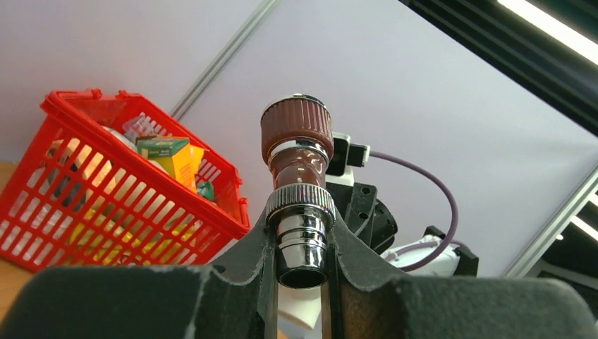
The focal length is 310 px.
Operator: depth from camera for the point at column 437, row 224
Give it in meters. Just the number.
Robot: 0.832
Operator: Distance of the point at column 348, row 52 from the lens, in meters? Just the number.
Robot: 0.910
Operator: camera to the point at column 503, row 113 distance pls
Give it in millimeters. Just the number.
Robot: 839
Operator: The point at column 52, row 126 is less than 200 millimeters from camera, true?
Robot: No
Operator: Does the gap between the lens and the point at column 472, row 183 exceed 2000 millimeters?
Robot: No
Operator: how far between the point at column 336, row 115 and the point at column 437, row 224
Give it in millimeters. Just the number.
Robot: 418
